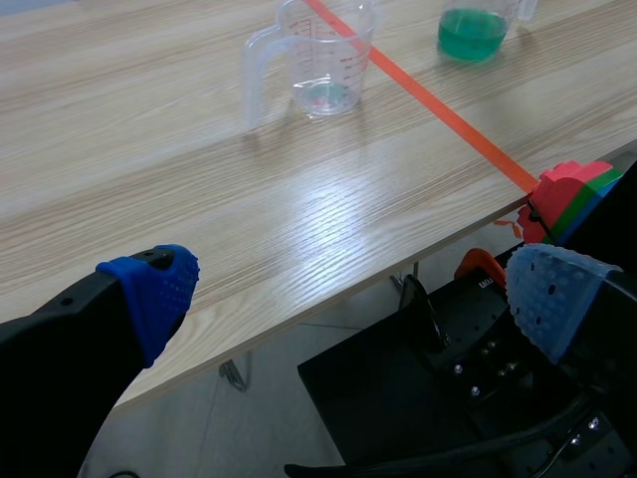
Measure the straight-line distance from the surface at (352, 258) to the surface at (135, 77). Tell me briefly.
Approximately 34.4 cm.
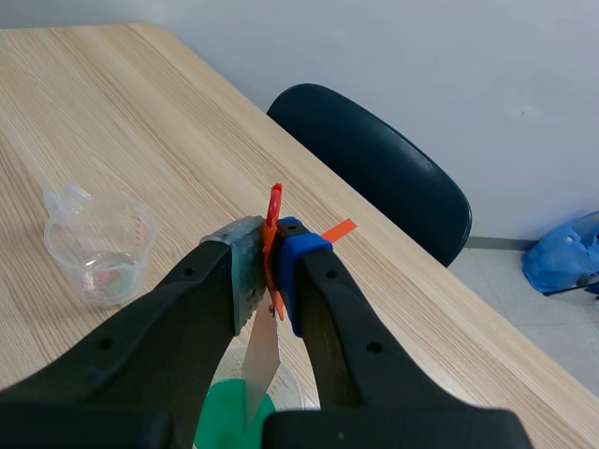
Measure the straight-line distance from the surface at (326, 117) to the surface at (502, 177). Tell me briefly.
Approximately 98.2 cm.
